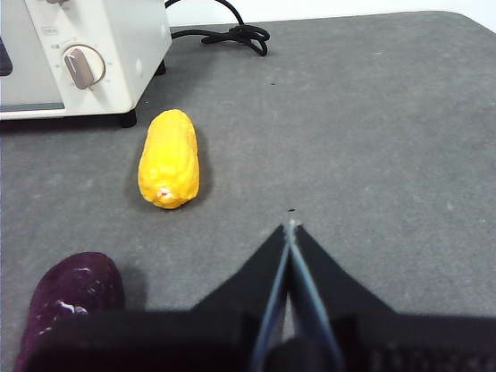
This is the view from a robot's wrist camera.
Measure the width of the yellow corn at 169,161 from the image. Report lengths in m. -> approx. 0.04 metres
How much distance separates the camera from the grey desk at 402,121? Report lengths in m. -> approx. 0.43 metres
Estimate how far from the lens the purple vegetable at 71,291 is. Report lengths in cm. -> approx. 20 centimetres
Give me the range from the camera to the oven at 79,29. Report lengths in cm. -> approx. 35 centimetres
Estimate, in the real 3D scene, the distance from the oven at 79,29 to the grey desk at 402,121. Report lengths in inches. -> approx. 13 inches
